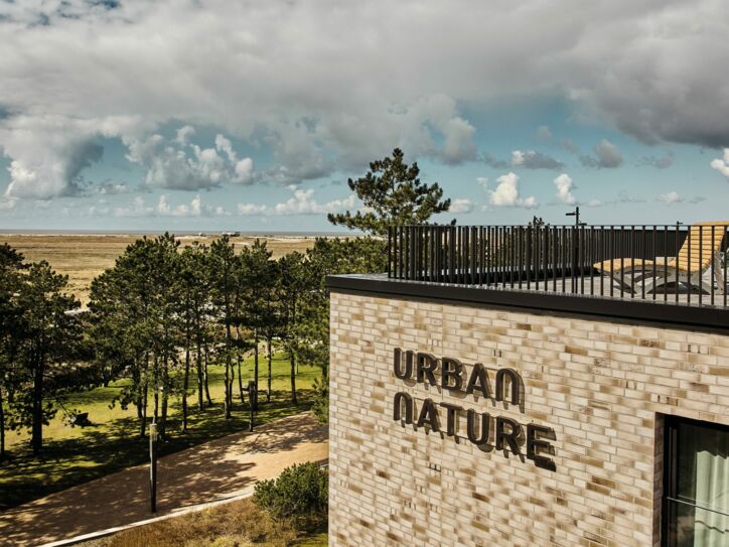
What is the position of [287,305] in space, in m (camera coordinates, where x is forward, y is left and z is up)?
(36.12, 4.86, -2.03)

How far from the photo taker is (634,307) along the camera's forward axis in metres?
7.00

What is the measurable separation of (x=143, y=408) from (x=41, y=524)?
410 inches

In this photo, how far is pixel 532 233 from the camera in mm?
9617

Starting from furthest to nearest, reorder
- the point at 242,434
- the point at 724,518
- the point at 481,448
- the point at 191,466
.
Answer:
1. the point at 242,434
2. the point at 191,466
3. the point at 481,448
4. the point at 724,518

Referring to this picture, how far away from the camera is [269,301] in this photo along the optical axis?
35125mm

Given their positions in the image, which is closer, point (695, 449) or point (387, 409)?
point (695, 449)

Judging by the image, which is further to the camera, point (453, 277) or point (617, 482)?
point (453, 277)

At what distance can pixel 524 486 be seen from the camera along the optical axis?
8.12m

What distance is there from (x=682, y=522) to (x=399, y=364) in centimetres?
454

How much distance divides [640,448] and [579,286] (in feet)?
12.7

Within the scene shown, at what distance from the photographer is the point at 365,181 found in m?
30.5

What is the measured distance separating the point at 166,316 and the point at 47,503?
923cm

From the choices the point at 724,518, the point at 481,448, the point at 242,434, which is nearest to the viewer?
the point at 724,518

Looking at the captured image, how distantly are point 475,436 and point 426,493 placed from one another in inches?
57.0

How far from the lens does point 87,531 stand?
18031 millimetres

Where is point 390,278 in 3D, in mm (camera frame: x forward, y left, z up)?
(10641, -477, -93)

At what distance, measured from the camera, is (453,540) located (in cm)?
893

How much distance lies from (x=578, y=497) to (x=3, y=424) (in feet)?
86.5

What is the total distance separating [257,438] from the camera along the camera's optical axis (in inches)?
1086

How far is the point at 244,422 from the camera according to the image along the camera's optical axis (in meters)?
30.9

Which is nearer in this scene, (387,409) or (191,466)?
(387,409)

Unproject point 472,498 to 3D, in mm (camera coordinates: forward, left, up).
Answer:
(8703, -1644, -3410)
